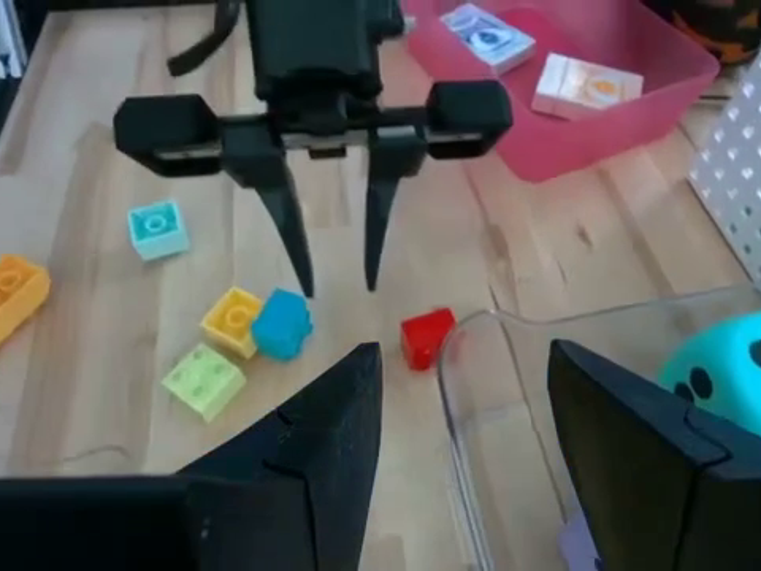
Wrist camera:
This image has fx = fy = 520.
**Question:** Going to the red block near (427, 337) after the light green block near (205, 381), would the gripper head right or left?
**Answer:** Right

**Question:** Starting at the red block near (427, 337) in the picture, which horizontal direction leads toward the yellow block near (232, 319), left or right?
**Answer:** Left

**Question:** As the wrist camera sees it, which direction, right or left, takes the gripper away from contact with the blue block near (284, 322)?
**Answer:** Right

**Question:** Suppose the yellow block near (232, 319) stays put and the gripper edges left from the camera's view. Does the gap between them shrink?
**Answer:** Yes

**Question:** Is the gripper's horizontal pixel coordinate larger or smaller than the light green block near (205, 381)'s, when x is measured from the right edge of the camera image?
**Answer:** Smaller

